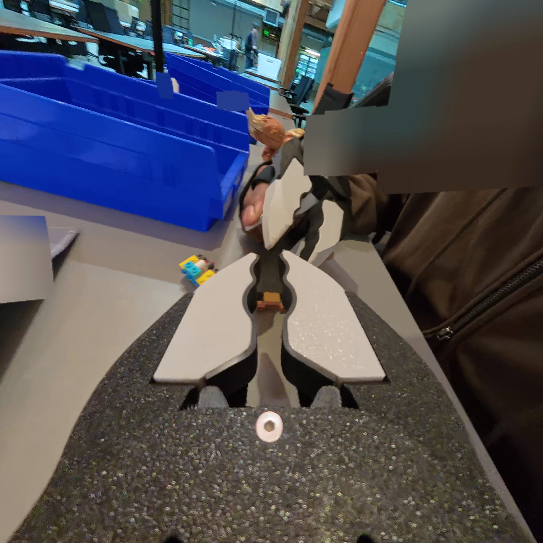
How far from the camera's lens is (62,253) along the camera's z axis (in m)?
0.21

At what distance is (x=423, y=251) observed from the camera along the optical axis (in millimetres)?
297

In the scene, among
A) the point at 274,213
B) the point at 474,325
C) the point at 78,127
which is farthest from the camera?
the point at 474,325

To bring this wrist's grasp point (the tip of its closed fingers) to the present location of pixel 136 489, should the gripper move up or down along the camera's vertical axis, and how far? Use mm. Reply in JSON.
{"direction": "down", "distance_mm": 49}

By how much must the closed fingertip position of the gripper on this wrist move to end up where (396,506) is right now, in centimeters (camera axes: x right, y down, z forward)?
(2.3, 5.0, -10.5)

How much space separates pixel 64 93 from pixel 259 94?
0.67 metres

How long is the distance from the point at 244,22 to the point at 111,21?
9.624 feet

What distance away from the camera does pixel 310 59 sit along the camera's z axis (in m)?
4.97

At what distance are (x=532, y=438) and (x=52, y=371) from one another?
34.6 centimetres

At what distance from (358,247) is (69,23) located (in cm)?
642.9

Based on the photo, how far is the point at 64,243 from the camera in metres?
0.20

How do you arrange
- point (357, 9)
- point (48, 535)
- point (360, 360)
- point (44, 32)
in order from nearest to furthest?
point (48, 535)
point (360, 360)
point (357, 9)
point (44, 32)

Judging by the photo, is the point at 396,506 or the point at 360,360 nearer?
the point at 396,506

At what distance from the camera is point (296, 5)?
406.6 centimetres

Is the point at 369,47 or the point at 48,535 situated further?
the point at 369,47

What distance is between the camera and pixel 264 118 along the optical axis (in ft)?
1.39

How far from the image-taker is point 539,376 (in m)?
0.18

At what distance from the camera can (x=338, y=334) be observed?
7.6 centimetres

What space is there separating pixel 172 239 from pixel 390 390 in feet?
0.84

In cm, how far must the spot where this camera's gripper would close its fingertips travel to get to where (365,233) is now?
27.8

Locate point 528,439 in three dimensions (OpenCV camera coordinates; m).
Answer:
(0.200, 0.131, 0.178)

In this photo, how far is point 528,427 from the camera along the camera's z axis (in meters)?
0.18

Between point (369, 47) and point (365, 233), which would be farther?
point (369, 47)

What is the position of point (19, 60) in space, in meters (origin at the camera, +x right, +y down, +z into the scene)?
(-0.308, -0.258, 0.278)

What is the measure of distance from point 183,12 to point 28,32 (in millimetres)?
4958

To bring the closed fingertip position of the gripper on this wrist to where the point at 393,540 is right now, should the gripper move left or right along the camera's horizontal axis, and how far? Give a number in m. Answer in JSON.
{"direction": "right", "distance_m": 0.020}

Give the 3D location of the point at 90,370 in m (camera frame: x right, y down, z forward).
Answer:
(-0.117, 0.064, 0.148)
